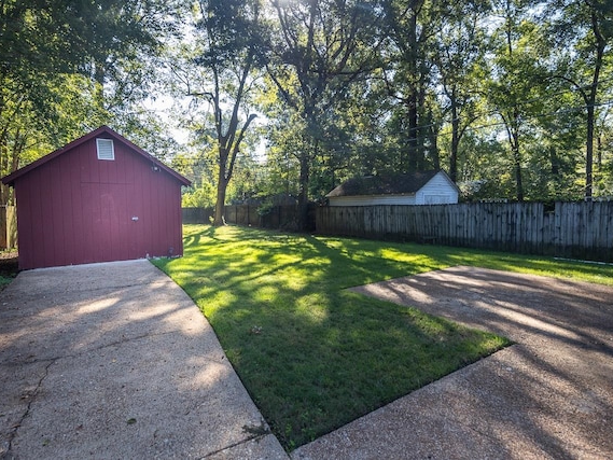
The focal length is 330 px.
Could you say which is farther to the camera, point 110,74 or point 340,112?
point 340,112

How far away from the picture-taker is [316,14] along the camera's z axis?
52.7 feet

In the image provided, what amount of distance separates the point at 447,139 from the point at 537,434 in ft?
93.8

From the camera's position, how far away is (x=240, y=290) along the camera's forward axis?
18.5ft

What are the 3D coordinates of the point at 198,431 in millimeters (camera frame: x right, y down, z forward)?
(-712, 1327, 2124)

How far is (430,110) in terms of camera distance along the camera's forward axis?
2135 cm

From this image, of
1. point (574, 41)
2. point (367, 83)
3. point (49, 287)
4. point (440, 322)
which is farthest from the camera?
point (367, 83)

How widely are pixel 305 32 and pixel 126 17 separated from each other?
43.2 feet

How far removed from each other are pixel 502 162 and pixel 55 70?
76.2 ft

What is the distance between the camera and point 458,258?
9180 millimetres

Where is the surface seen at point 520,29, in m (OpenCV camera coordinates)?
(10.76, -10.08, 16.82)

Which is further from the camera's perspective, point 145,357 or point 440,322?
point 440,322

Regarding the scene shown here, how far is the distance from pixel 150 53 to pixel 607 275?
11.6 meters

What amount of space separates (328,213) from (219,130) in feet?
36.2

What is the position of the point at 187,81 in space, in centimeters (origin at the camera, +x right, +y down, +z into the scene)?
(-789, -986, 2137)

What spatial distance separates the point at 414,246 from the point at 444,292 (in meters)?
6.71

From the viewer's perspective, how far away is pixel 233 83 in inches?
897

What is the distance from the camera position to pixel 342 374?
2.81 meters

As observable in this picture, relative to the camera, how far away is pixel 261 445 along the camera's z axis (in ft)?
6.61

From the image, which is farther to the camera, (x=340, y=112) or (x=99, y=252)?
(x=340, y=112)

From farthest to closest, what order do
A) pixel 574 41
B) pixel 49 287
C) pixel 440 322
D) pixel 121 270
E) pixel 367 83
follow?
pixel 367 83, pixel 574 41, pixel 121 270, pixel 49 287, pixel 440 322

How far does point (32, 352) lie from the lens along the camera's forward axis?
3284 mm

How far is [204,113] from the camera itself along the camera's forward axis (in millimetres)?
24625
